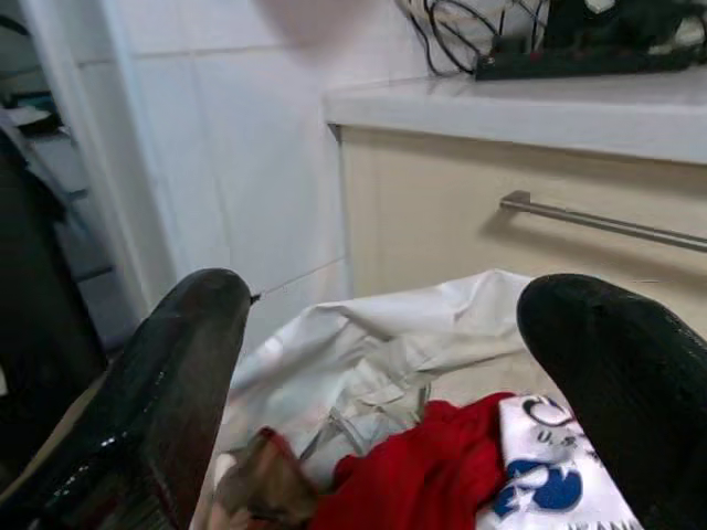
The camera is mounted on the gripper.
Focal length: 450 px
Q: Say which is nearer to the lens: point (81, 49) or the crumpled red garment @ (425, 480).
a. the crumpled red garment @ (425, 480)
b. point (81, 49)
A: a
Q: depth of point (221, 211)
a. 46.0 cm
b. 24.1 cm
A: a
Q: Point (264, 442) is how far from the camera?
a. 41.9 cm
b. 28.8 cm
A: b
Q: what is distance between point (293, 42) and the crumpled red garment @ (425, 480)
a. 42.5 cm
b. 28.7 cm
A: a
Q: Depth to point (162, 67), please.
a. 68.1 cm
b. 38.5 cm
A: b
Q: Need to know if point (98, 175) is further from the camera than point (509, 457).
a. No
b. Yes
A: b
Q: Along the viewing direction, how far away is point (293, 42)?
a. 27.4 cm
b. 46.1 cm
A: b
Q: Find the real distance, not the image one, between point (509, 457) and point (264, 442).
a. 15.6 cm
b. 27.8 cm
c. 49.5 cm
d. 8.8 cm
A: a
